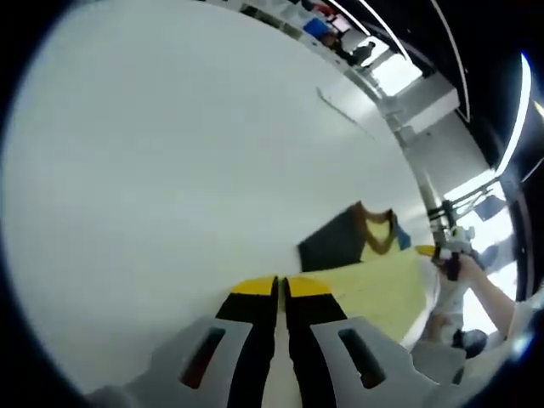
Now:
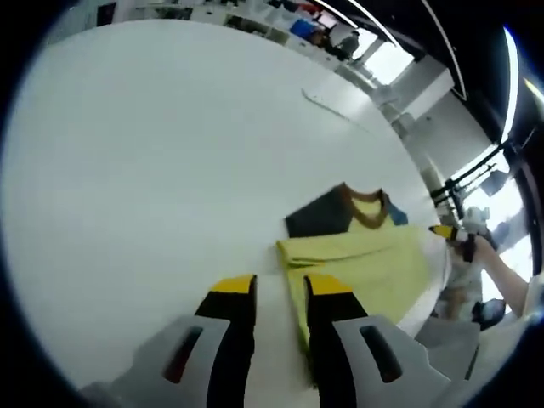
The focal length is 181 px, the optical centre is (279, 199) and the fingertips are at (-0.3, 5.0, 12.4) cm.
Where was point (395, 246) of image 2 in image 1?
[400, 272]
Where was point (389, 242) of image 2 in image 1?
[395, 269]
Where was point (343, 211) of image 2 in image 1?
[356, 233]
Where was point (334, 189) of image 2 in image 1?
[350, 209]
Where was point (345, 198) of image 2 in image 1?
[359, 219]
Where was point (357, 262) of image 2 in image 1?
[365, 293]
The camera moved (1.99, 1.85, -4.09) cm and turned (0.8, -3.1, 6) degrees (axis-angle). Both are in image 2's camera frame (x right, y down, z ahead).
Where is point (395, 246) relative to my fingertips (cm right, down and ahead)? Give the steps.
Match in image 1: (400, 272)
Lens distortion: too large to triangulate
Depth ≈ 26.3 cm
Right of the camera ≈ 20.4 cm
Down from the camera ≈ 8.1 cm
Offset = (right, down, depth) − fingertips = (20.4, 8.1, 26.3) − (-0.3, 5.0, 12.4) = (20.7, 3.1, 13.9) cm
Between the fingers? no
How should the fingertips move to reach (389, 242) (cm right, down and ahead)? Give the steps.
Match in image 1: (395, 269)
Lens distortion: too large to triangulate
Depth ≈ 25.4 cm
Right of the camera ≈ 18.3 cm
Down from the camera ≈ 7.1 cm
Offset = (right, down, depth) − fingertips = (18.3, 7.1, 25.4) − (-0.3, 5.0, 12.4) = (18.6, 2.1, 13.0) cm
Between the fingers? no
